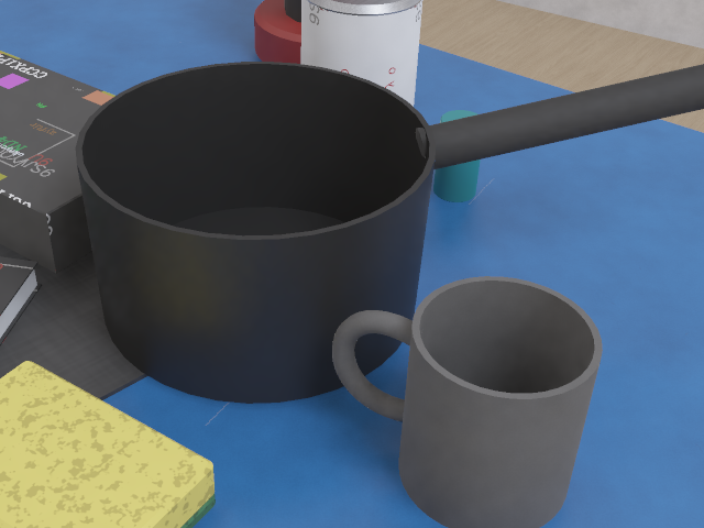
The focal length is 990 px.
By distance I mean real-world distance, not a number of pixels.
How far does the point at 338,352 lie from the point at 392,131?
14.5 centimetres

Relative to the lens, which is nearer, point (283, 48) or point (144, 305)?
point (144, 305)

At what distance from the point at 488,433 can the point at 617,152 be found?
352 mm

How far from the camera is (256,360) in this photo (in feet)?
1.459

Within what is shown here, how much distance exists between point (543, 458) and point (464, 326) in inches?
2.82

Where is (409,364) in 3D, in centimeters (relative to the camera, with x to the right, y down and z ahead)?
(2.3, 4.0, 39.8)

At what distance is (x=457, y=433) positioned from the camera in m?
0.380

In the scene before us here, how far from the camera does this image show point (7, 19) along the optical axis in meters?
0.815

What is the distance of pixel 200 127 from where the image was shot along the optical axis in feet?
1.799

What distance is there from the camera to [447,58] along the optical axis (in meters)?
0.782

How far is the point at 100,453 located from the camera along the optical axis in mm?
399

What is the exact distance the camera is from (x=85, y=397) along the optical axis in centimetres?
42.4

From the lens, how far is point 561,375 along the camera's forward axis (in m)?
0.426

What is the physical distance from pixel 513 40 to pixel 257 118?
2421mm

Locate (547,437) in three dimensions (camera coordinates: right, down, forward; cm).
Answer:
(7.4, 6.6, 37.7)
